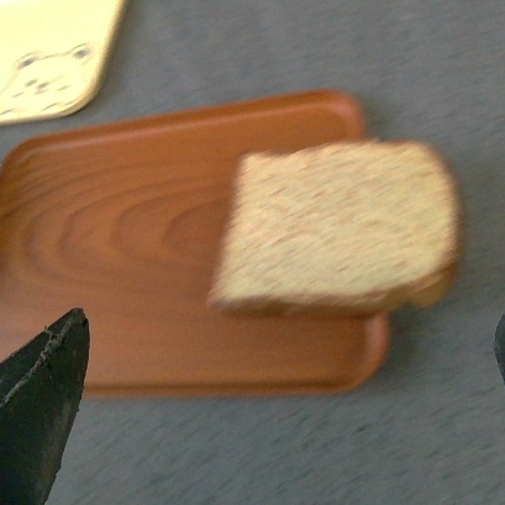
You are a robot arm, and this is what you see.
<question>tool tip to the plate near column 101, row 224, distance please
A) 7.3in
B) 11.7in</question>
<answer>B</answer>
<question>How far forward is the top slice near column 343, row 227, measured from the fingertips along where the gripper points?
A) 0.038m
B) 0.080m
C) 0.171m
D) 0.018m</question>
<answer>C</answer>
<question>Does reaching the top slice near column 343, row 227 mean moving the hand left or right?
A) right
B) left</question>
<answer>A</answer>
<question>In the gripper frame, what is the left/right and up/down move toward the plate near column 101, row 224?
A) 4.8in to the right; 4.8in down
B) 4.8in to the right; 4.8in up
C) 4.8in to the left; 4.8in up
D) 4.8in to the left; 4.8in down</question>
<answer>D</answer>
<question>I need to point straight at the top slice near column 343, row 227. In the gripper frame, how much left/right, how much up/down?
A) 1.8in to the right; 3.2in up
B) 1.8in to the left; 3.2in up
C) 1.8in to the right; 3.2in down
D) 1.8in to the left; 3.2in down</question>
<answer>C</answer>
